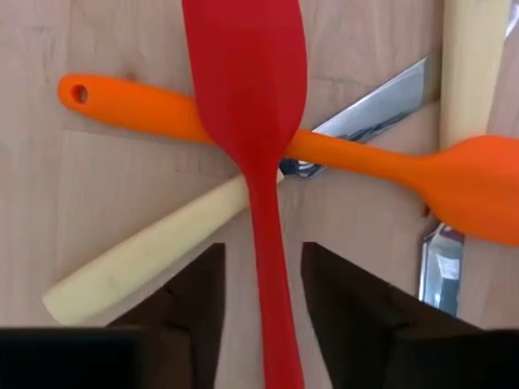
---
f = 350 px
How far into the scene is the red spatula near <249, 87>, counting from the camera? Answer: 4.6 inches
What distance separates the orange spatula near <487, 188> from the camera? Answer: 5.5 inches
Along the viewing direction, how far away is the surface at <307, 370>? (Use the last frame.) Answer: 6.4 inches
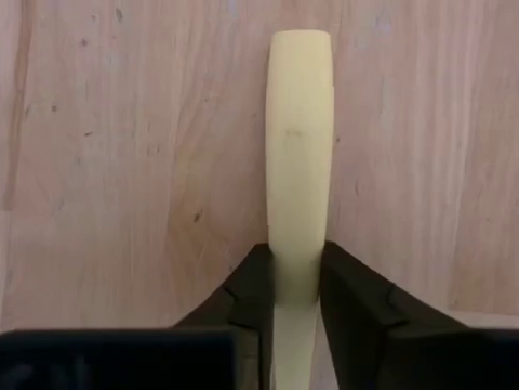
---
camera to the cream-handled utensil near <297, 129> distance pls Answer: 3.3 inches
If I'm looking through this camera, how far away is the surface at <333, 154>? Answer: 3.4 inches
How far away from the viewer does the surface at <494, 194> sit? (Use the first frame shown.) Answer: 5.5 inches
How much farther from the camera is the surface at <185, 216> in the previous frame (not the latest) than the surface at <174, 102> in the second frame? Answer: 1.9 inches
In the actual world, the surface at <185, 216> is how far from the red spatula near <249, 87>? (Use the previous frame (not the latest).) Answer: 2.2 inches
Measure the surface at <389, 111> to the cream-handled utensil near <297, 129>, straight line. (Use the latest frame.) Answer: 1.0 inches
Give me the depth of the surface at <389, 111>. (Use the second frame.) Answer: 3.4 inches
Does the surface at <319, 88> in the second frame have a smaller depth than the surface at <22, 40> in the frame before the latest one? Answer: yes
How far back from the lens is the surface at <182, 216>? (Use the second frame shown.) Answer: 3.6 inches
